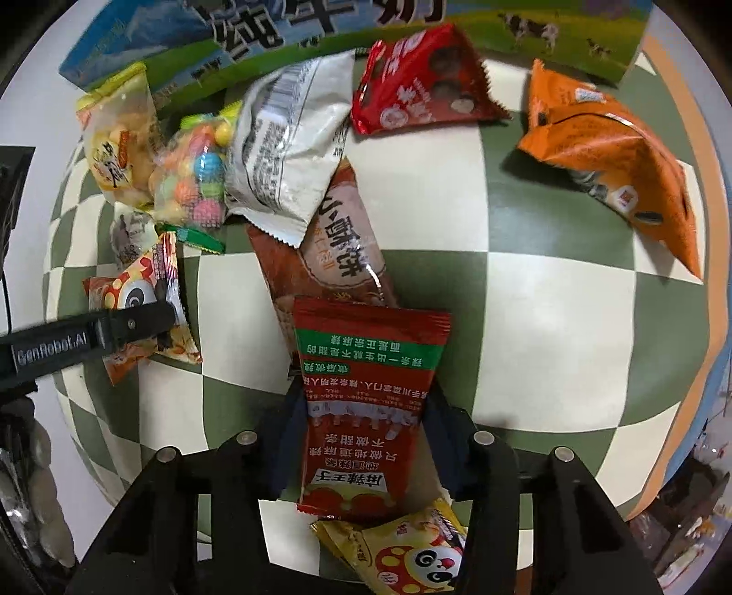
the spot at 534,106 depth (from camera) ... 0.089 m
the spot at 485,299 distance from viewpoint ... 0.113 m
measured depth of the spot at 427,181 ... 0.116 m
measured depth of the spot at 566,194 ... 0.100 m
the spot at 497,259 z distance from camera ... 0.110 m
